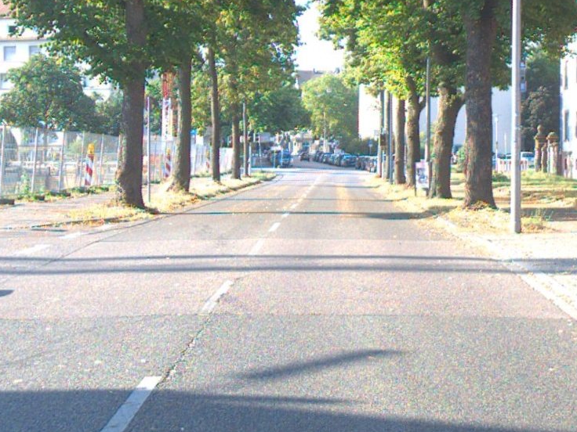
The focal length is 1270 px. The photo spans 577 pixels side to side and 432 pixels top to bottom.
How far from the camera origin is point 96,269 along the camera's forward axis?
625 inches

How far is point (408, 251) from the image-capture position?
17.3 metres

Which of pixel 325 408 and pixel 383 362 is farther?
pixel 383 362

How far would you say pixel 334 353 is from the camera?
8899 millimetres

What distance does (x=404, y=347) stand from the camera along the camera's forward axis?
921 centimetres

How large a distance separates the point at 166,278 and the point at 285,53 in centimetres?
5629

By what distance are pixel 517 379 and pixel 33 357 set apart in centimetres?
342

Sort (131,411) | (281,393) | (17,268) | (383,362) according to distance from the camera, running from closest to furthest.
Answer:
1. (131,411)
2. (281,393)
3. (383,362)
4. (17,268)

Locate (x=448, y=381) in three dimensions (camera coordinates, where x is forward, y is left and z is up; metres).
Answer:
(7.95, -1.01, -0.99)

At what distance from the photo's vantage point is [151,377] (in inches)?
320

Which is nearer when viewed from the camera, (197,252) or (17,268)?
(17,268)

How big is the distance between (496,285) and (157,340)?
15.7ft

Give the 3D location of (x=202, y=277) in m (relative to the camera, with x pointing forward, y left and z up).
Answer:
(14.23, 0.95, -0.65)

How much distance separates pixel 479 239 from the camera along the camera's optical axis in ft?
65.1

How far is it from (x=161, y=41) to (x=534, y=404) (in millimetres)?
26852

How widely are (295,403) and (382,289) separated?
5.64 metres

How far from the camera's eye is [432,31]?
121 feet

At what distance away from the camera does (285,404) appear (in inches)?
285

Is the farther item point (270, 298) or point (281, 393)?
point (270, 298)

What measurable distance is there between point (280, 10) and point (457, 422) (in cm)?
5092

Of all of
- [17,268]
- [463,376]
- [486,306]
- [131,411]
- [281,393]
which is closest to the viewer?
[131,411]

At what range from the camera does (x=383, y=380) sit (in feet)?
26.3

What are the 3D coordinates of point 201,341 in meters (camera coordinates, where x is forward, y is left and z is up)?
(9.46, 0.64, -0.88)
